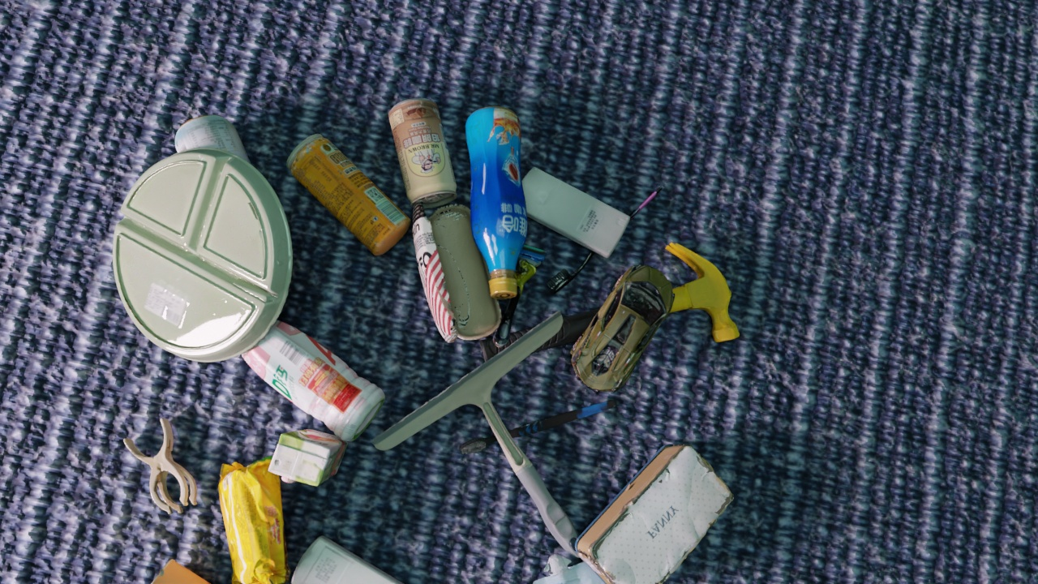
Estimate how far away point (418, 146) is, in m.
0.829
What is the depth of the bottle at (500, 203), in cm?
84.0
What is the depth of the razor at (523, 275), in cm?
84.2
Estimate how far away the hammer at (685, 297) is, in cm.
86.2
